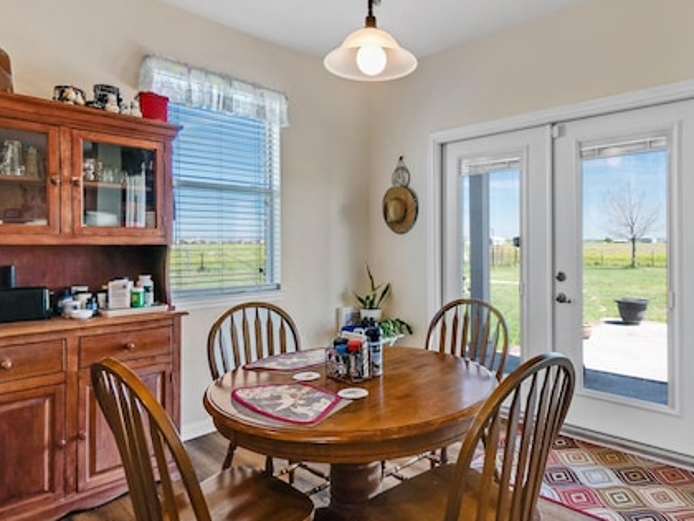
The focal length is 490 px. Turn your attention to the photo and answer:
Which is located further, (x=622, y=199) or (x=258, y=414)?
(x=622, y=199)

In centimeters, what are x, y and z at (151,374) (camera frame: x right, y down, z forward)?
(-96, 56, 258)

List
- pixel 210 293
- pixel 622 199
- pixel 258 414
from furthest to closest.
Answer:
pixel 210 293, pixel 622 199, pixel 258 414

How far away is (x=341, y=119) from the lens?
3970 millimetres

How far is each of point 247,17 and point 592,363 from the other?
3.08m

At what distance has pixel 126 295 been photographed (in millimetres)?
2654

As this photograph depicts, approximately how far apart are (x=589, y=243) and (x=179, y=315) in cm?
239

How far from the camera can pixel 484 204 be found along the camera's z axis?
344 cm

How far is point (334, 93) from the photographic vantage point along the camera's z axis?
391 cm

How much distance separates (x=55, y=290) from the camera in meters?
2.68

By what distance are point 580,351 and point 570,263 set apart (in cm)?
55

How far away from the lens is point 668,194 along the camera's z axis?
99.9 inches

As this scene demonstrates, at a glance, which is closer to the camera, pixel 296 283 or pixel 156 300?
pixel 156 300

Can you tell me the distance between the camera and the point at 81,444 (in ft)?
7.74

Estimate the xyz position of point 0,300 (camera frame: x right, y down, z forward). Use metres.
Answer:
(-1.49, 0.17, 2.34)

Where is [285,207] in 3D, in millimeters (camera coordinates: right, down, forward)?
(-433, -390, 3648)

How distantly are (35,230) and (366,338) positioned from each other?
5.22ft

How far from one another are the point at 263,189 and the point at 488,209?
161cm

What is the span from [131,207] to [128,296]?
46 cm

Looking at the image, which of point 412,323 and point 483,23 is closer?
point 483,23

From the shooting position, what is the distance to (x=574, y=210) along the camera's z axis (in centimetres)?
292

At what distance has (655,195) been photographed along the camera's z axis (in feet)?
8.53

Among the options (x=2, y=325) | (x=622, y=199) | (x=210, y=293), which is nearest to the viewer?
(x=2, y=325)
